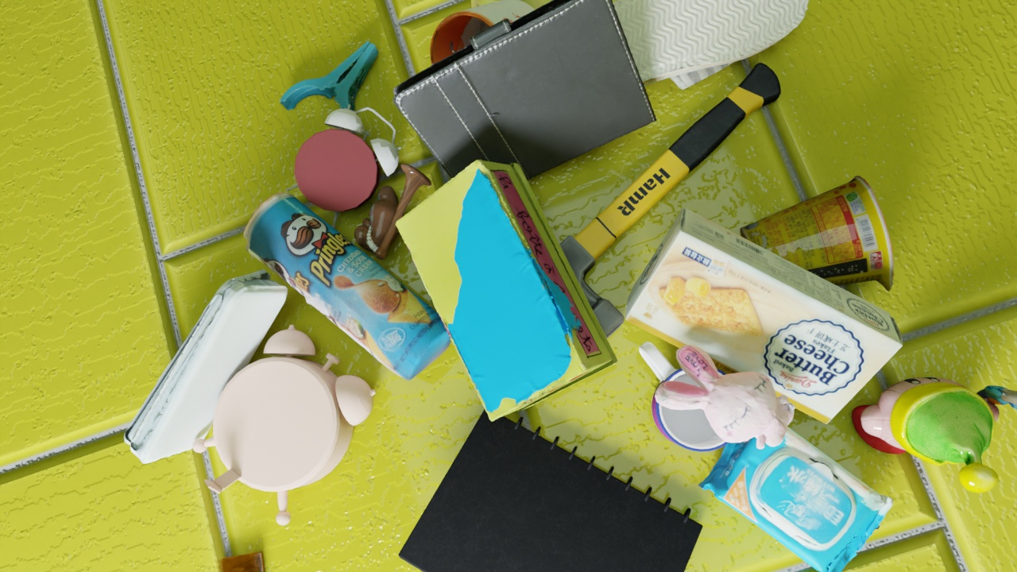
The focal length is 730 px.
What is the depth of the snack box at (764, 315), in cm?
64.4
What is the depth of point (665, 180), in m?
0.72
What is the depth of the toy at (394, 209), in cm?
75.9
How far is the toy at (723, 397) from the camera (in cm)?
60.7
